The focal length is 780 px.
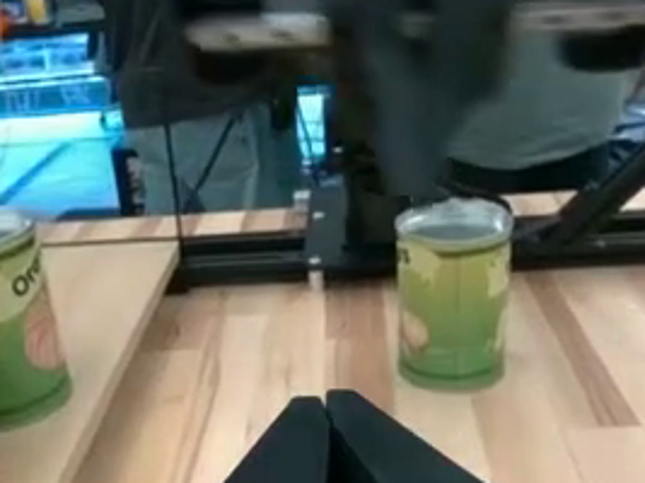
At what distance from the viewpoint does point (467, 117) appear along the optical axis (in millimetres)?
283

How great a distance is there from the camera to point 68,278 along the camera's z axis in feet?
1.833

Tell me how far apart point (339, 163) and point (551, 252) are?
18.4 cm

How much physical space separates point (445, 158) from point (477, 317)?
0.206 meters

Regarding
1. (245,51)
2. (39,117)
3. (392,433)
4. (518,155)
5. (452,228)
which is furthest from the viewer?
(39,117)

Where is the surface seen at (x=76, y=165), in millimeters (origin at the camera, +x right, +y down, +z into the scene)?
(-1184, -364, 3685)

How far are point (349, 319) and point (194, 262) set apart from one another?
0.497 feet

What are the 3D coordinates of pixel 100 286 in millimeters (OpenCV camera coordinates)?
(-159, 32, 545)

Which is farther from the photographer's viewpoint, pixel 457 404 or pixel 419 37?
pixel 457 404

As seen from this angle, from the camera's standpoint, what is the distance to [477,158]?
0.898 meters

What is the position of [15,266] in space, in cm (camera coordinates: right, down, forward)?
(-14.9, 1.2, 36.7)

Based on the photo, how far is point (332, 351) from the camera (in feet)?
1.759

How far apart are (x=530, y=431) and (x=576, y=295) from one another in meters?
0.181

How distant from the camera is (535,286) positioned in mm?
616

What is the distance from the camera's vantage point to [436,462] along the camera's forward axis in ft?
0.270

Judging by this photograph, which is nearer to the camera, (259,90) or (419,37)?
(419,37)

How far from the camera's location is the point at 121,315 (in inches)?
19.72

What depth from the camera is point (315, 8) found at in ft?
1.003

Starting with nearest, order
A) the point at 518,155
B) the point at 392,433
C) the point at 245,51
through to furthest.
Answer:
1. the point at 392,433
2. the point at 245,51
3. the point at 518,155

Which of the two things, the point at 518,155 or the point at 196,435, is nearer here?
the point at 196,435

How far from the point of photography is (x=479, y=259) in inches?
17.83

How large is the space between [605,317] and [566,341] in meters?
0.049

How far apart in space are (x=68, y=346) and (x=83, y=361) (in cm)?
2.3
